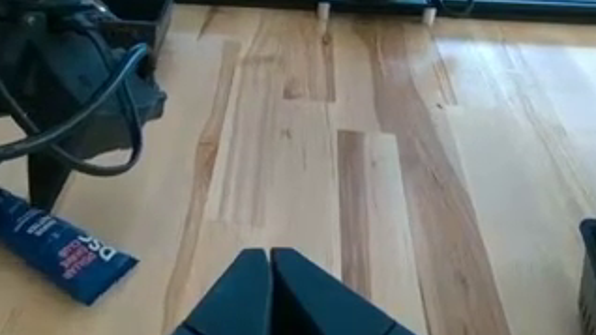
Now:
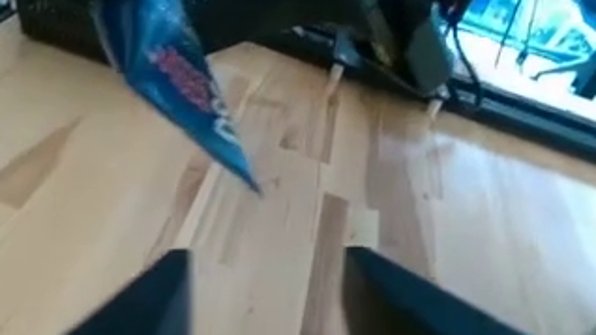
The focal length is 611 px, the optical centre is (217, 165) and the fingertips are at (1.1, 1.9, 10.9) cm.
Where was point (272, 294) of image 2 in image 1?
[307, 239]
